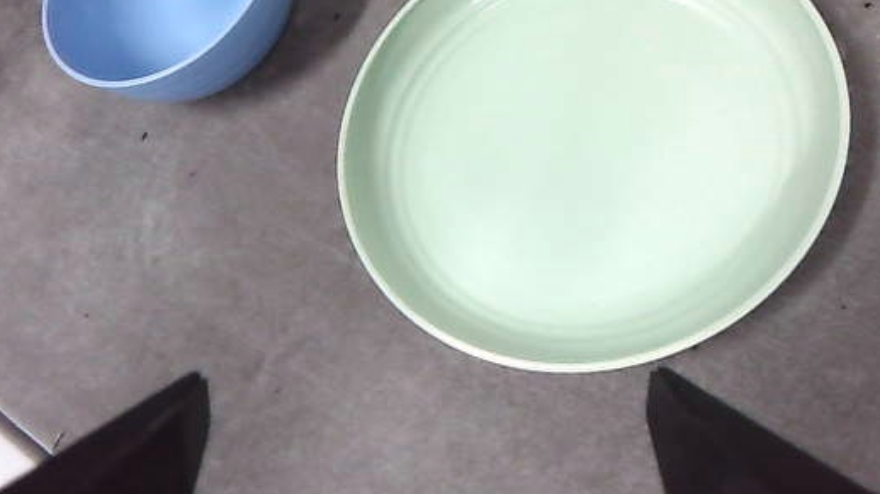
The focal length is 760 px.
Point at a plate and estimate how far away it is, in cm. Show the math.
Pixel: (593, 138)
Edge pixels: (338, 143), (848, 143)
Span in the image = 848 - 338 = 510 px
Real span ≈ 19.8 cm
Depth = focal length × real span / span in the image = 760 × 19.8 / 510 = 29.5 cm
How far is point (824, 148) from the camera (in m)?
0.276
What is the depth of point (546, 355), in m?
0.284
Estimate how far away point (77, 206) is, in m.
0.406
